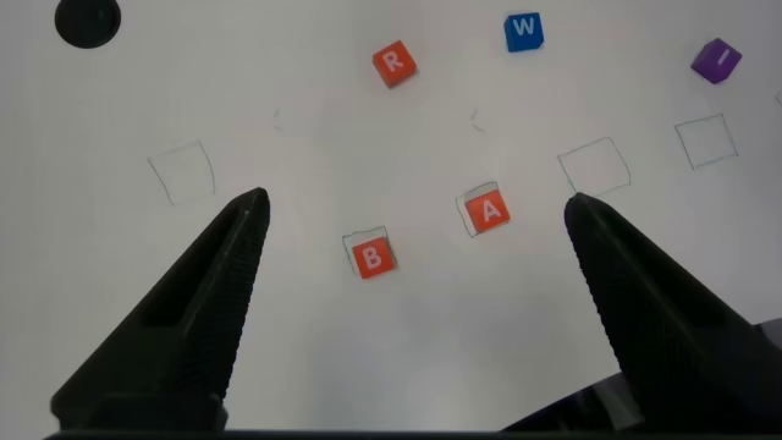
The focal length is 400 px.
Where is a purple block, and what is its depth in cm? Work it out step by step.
Pixel: (717, 59)
Endpoints: (701, 50), (731, 71)
Size in the image = √((731 − 701)² + (71 − 50)²) = 37 px
Real size ≈ 3.4 cm
Distance from the camera = focal length × real size / size in the image = 400 × 3.4 / 37 = 36.8 cm
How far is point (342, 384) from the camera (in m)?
0.347
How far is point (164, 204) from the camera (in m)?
0.354
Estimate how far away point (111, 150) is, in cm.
35.6
